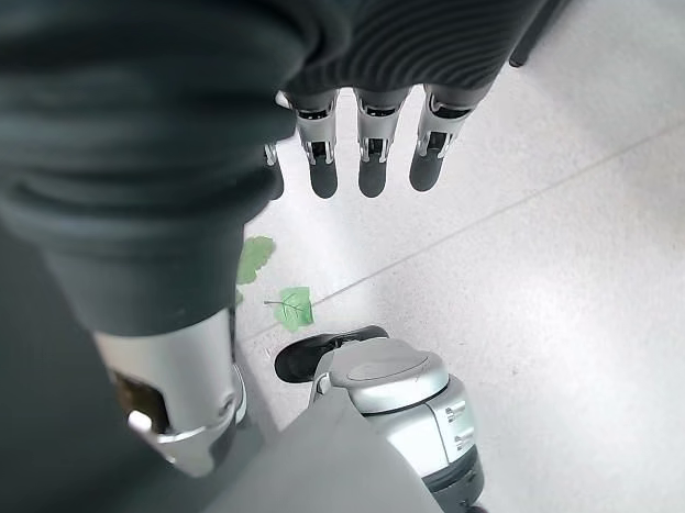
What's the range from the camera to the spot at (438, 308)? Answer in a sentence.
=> Relative to the camera, the spot at (438, 308) sits at a depth of 53.9 centimetres.
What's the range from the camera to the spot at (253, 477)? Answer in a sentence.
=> Relative to the camera, the spot at (253, 477) sits at a depth of 13.9 centimetres.
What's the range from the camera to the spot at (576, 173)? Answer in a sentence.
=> Relative to the camera, the spot at (576, 173) sits at a depth of 56.2 centimetres.
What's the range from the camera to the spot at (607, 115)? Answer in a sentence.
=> Relative to the camera, the spot at (607, 115) sits at a depth of 57.3 centimetres.
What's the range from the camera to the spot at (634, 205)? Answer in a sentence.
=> Relative to the camera, the spot at (634, 205) sits at a depth of 54.8 centimetres.
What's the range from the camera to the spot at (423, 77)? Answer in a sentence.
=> Relative to the camera, the spot at (423, 77) sits at a depth of 8.9 centimetres.
